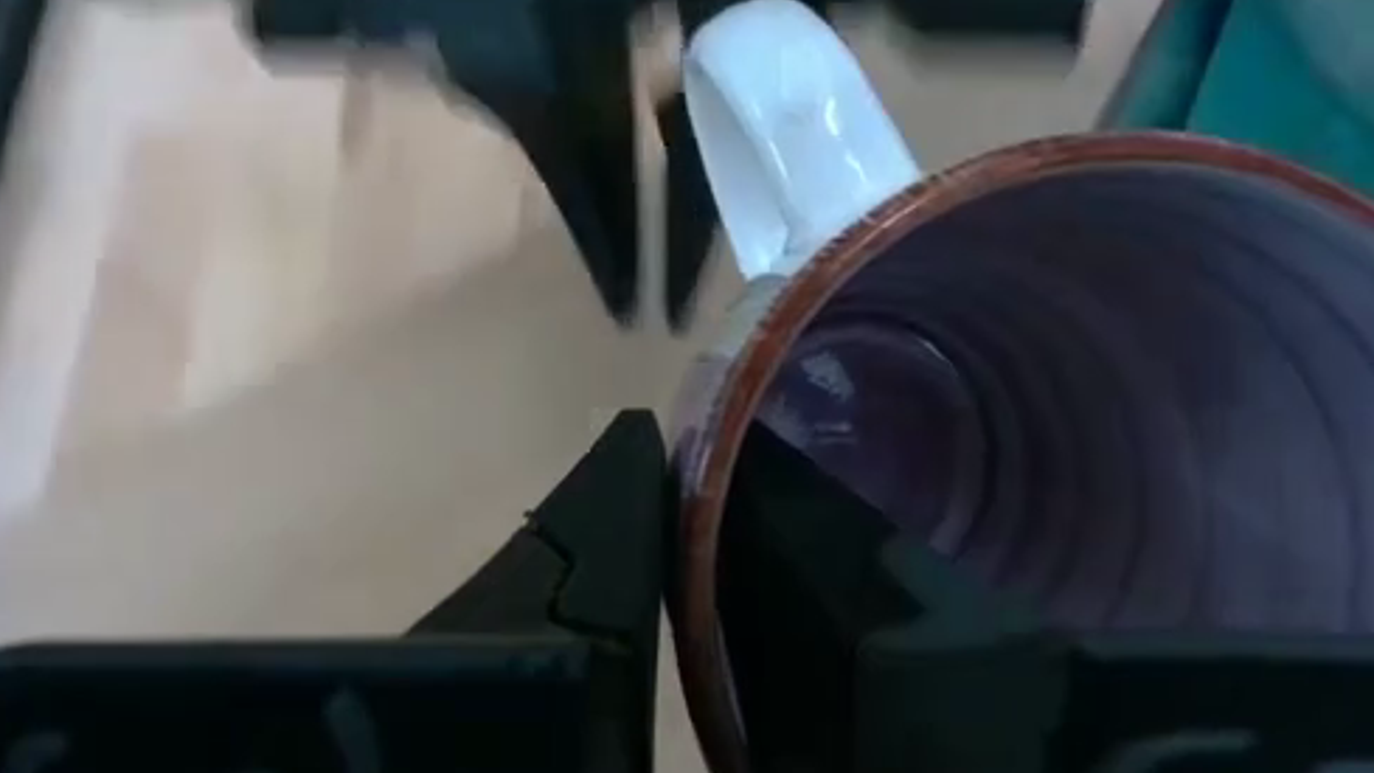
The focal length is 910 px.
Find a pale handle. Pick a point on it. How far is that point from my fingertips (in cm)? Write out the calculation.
Where the fingertips would meet: at (682, 452), depth ≈ 11.0 cm
Pale handle: at (788, 116), depth ≈ 10.4 cm
Forward = object depth - fingertip depth = 10.4 - 11.0 = -0.6 cm
Right of the fingertips ≈ 1.2 cm
Down from the fingertips ≈ -3.9 cm
Straight-line distance = √(forward² + right² + down²) = √((-0.6)² + 1.2² + (-3.9)²) = 4.1 cm
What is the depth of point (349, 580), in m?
0.253
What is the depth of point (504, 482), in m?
0.262
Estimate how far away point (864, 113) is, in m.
0.103
